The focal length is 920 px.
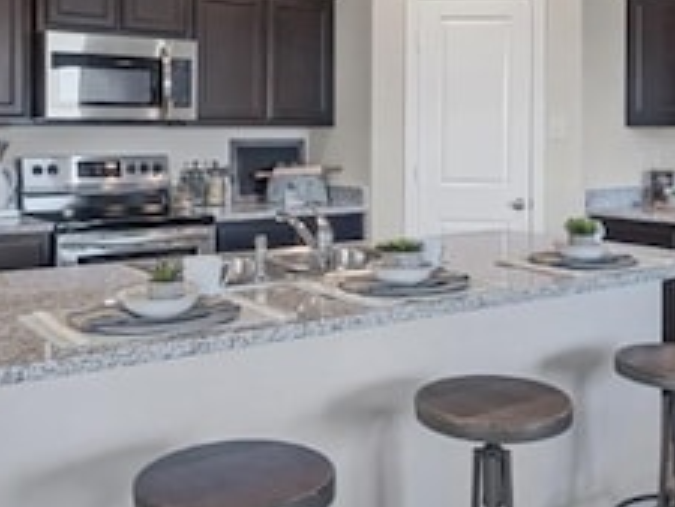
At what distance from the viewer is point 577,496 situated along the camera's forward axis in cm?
300

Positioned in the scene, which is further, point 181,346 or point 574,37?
point 574,37

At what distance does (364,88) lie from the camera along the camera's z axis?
5.14 m

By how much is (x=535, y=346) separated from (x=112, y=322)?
4.42 feet

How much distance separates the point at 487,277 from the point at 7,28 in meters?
2.81

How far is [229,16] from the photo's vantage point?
5.02 m

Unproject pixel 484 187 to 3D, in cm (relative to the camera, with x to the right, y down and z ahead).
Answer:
(82, -37, 504)

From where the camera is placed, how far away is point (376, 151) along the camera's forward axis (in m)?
5.10

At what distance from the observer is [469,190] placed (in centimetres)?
507

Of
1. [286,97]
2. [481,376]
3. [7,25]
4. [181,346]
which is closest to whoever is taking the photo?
[181,346]

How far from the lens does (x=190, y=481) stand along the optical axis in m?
1.89

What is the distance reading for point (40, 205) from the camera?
15.6ft

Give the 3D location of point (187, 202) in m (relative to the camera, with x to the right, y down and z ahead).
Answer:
(-0.81, -0.29, 5.04)

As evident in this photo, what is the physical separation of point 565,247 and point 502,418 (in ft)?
3.09

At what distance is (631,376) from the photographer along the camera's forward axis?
262 centimetres

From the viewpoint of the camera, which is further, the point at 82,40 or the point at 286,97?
the point at 286,97

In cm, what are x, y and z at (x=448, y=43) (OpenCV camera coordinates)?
(62, -118, 499)

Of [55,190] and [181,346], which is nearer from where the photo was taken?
[181,346]

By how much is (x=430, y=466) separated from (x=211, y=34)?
308 centimetres

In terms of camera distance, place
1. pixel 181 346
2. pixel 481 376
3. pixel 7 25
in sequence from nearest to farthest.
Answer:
pixel 181 346 → pixel 481 376 → pixel 7 25

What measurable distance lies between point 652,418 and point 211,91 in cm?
296

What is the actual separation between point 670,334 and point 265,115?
2477mm

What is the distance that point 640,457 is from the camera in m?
3.14
